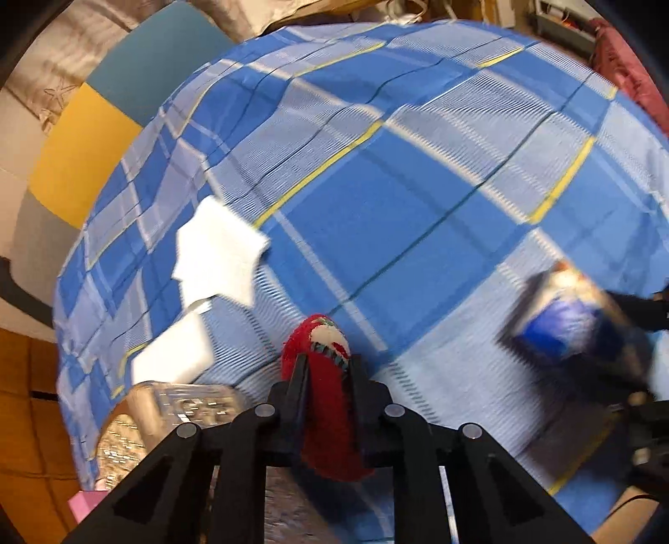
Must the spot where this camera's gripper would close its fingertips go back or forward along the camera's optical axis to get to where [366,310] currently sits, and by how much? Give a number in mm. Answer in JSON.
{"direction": "forward", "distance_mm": 39}

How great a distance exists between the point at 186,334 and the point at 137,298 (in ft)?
0.53

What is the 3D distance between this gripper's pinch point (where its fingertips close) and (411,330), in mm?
59

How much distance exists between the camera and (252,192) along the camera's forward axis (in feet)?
0.79

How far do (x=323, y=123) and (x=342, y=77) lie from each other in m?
0.08

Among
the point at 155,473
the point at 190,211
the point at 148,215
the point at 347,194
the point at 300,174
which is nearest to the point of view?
the point at 155,473

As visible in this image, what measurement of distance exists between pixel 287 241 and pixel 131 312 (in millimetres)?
256

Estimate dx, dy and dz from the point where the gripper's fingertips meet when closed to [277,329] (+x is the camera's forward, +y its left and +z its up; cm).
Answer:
(5.9, 3.8, 0.7)

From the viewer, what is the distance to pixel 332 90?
0.23 meters

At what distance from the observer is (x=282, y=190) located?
227mm

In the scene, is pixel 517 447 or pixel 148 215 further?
pixel 148 215

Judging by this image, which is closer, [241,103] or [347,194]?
[347,194]

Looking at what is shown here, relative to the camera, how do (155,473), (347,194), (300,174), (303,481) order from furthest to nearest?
(300,174), (347,194), (303,481), (155,473)

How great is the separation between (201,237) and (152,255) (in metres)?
0.14

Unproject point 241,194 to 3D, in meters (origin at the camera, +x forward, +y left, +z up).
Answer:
(0.246, 0.092, 0.102)

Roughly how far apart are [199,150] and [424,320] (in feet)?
1.32

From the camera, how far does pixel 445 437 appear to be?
0.07 m

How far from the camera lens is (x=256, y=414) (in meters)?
0.08

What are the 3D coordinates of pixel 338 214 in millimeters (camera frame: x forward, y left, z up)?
(198, -8, 62)

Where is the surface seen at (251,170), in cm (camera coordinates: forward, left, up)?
(25.4, 8.6, 13.4)

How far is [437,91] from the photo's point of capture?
0.626ft

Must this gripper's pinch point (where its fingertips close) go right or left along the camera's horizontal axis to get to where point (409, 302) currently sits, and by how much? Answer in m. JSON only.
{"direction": "right", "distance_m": 0.053}

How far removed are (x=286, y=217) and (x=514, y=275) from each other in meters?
0.19

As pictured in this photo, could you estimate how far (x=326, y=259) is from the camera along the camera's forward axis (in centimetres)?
19.1

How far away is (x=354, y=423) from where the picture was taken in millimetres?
81

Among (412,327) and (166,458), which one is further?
(412,327)

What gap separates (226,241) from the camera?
21.0cm
